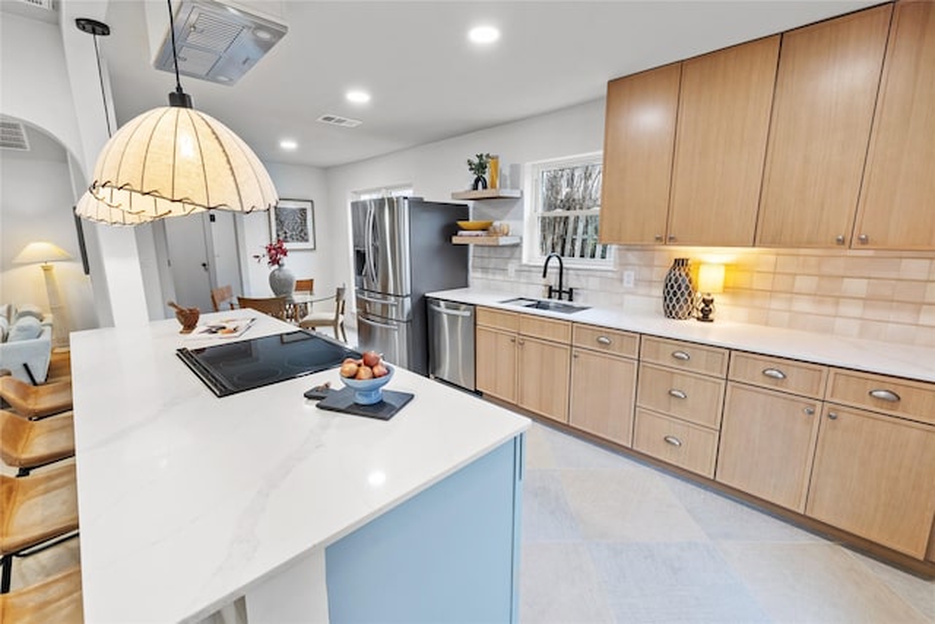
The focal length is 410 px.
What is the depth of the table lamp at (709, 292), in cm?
257.8
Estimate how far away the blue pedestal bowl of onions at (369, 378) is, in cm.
132.1
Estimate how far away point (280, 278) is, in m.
4.281
